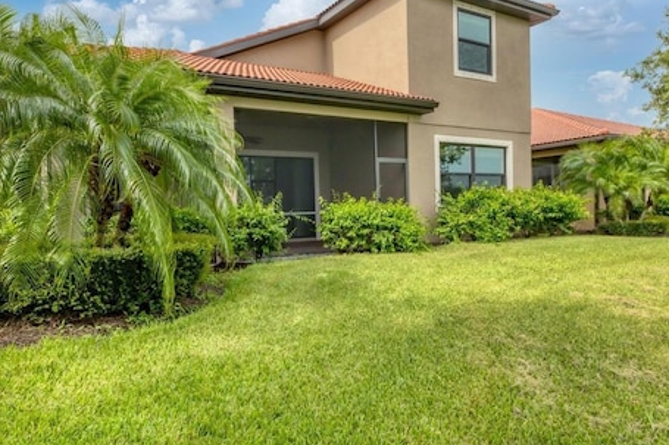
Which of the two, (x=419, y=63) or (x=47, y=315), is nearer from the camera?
(x=47, y=315)

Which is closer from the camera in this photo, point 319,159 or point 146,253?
point 146,253

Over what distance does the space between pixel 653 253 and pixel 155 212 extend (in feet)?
37.3

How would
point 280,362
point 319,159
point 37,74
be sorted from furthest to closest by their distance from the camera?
point 319,159 > point 37,74 > point 280,362

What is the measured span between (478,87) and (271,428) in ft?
45.9

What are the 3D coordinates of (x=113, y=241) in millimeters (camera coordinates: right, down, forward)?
(-3144, 272, 6122)

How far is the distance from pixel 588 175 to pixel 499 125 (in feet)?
12.2

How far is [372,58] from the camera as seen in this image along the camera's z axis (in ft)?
47.3

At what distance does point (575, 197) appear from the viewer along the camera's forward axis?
15.5 meters

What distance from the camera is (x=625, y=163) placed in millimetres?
16285

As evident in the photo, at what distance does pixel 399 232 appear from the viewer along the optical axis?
11.5m

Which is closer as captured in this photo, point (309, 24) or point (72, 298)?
point (72, 298)

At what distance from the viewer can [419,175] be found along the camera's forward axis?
13673 mm

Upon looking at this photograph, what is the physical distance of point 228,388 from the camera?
3.61 meters

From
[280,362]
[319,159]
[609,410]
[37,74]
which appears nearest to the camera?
[609,410]

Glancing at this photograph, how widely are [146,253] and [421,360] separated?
350 centimetres

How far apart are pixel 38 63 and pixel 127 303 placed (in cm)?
311

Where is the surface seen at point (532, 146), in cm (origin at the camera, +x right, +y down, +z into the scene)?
(820, -320, 2002)

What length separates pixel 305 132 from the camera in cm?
1560

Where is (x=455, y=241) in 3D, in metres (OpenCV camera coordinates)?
(3.37, 0.55, 13.32)

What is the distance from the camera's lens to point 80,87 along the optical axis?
5.19 meters

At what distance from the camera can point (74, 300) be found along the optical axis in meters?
5.27

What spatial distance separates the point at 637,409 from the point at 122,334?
15.8 feet
